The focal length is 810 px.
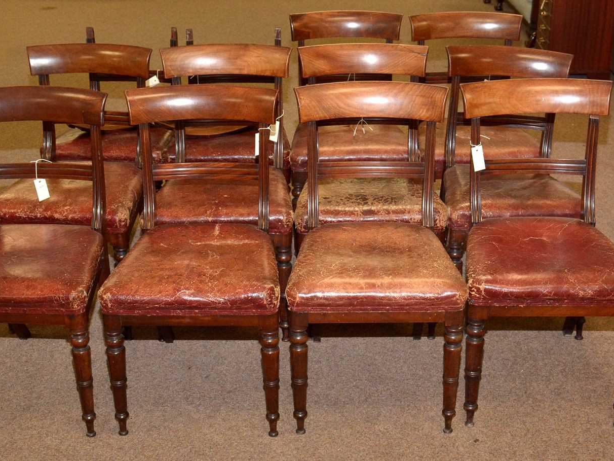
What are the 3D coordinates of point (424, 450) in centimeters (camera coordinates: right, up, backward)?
(33, -62, -228)

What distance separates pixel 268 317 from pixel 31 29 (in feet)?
21.3

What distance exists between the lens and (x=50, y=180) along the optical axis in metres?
2.87

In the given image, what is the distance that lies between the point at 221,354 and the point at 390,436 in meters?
0.69

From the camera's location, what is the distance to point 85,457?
7.40 ft

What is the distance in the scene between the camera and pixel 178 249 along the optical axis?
2.36m

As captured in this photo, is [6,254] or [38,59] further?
[38,59]

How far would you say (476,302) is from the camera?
2225 millimetres

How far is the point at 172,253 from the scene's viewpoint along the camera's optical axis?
233 centimetres

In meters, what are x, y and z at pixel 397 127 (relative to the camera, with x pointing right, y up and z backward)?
(0.37, 0.43, -3.36)

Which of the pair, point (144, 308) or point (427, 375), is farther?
point (427, 375)

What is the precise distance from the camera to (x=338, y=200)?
266cm

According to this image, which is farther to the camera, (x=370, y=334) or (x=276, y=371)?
(x=370, y=334)

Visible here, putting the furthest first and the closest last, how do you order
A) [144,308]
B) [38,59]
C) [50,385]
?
[38,59] > [50,385] > [144,308]

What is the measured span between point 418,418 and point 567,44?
3830mm

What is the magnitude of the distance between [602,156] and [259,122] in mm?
2619

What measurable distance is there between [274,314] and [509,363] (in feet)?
3.03

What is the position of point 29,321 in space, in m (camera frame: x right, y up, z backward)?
(-0.76, -0.25, -2.21)

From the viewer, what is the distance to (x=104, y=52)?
307cm

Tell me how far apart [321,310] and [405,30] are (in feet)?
17.7

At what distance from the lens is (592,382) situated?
8.49 ft

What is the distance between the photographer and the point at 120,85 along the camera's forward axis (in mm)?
5703

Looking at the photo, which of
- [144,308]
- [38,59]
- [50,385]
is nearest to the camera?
[144,308]
